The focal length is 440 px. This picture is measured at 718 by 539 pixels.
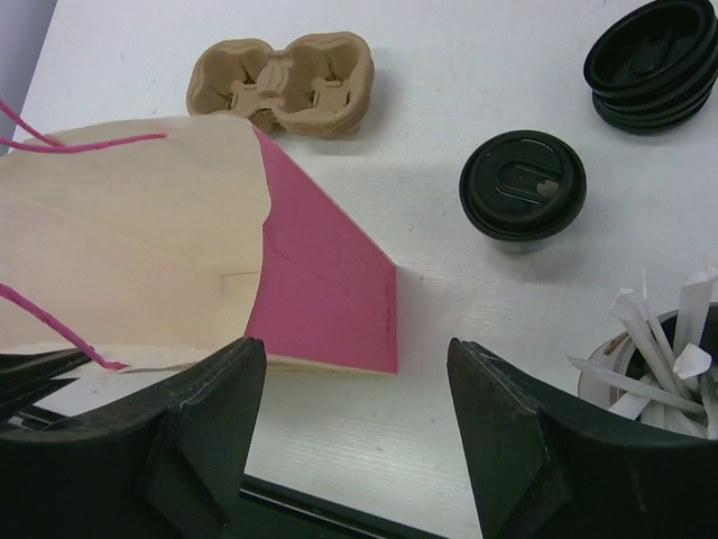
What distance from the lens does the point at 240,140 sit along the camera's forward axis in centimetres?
23.6

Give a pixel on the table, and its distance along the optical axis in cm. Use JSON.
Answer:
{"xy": [449, 67], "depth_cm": 47.9}

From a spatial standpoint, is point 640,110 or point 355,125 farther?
point 355,125

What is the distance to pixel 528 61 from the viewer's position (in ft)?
1.478

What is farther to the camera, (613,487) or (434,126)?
(434,126)

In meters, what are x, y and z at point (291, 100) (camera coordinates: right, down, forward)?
(-0.071, -0.182, 0.478)

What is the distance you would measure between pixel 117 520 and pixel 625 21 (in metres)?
0.470

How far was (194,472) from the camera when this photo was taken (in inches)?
3.47

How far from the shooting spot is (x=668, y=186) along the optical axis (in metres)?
0.383

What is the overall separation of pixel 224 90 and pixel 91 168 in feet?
0.961

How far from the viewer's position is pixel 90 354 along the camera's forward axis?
227mm

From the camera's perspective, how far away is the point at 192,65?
61.1cm

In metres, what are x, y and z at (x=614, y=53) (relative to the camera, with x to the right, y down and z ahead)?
(0.223, -0.185, 0.377)

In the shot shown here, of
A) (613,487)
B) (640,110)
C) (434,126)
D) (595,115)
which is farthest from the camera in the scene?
(434,126)

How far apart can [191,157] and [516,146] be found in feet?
0.751

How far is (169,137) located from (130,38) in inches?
22.29

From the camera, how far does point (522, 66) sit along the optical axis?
45.2 cm

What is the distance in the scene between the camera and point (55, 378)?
21.8 cm
